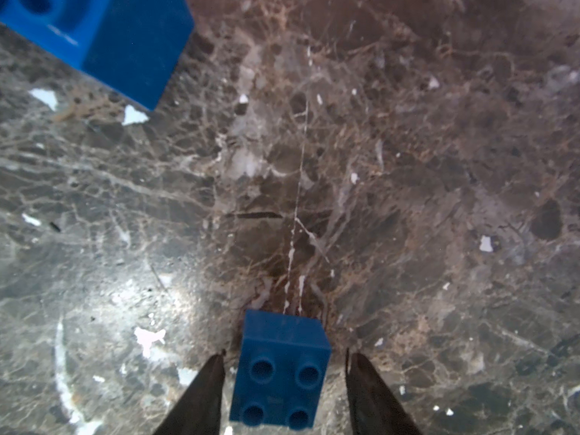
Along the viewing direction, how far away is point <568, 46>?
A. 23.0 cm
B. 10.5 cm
B
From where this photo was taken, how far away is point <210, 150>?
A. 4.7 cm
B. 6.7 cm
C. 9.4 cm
C
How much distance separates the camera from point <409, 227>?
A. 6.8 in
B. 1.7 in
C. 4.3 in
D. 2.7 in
C
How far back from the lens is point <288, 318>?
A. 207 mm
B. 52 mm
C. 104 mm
C
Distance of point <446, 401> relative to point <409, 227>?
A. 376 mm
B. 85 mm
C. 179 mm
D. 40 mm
B
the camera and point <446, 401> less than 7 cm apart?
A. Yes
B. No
B
